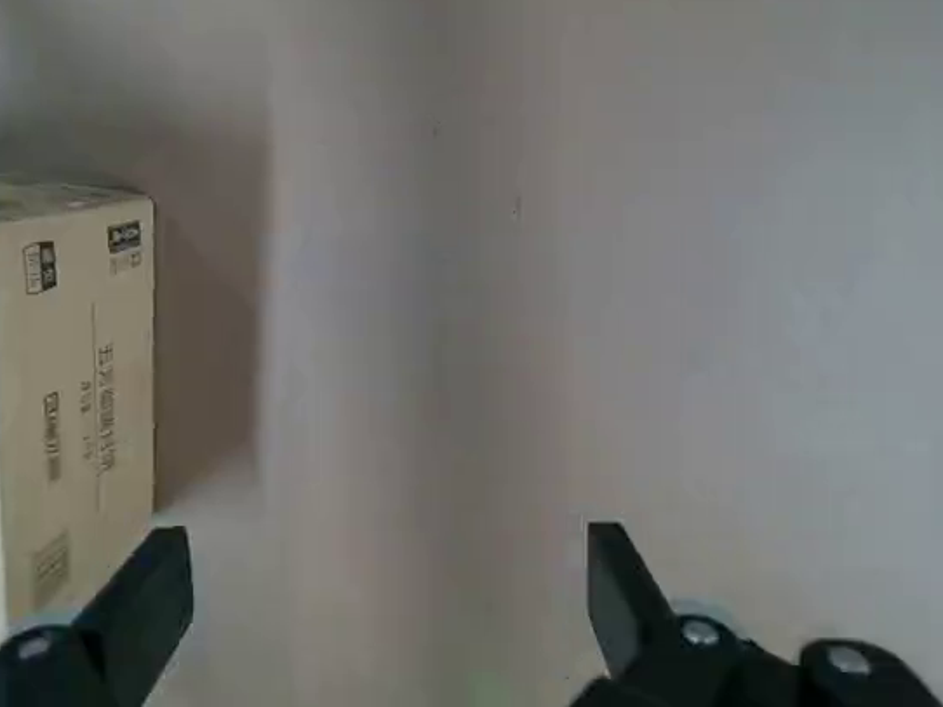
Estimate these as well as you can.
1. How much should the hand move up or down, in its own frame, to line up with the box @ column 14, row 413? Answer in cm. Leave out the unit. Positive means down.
6.9
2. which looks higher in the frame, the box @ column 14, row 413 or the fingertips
the box @ column 14, row 413
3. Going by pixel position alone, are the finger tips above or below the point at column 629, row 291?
below
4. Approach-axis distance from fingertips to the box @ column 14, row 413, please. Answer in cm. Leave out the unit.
31.4
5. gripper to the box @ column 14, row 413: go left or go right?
left
